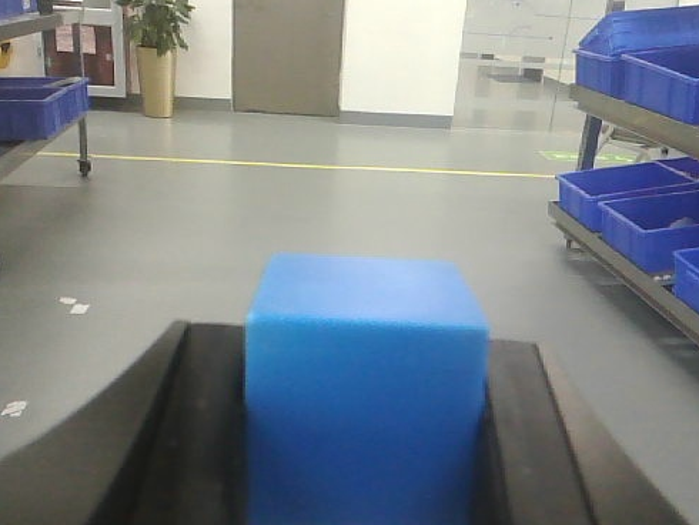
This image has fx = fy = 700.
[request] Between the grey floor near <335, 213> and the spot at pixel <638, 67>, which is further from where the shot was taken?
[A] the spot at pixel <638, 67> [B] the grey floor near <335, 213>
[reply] [B]
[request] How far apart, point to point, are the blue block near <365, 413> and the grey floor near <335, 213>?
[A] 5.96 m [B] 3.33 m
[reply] [B]
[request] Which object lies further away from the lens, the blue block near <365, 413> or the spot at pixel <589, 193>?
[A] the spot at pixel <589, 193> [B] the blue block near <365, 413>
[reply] [A]
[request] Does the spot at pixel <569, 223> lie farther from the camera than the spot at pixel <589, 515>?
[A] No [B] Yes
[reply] [B]
